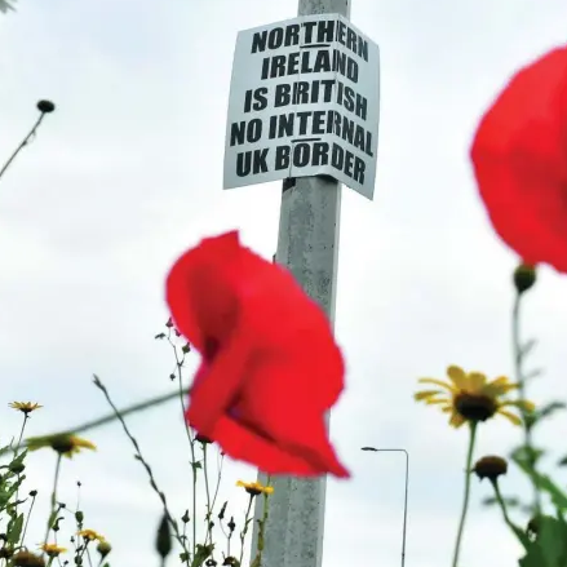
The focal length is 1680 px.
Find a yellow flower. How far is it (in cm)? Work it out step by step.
Position in the image: (472, 397)
Endpoints: (417, 391), (532, 406)
Size in the image = √((532 - 417)² + (406 - 391)²) = 116 px
Actual size ≈ 4.6 cm
Distance from the camera = focal length · actual size / size in the image = 1680 · 4.6 / 116 = 66.6 cm
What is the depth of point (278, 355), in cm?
49.6
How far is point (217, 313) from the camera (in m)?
0.510
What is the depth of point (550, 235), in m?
0.482
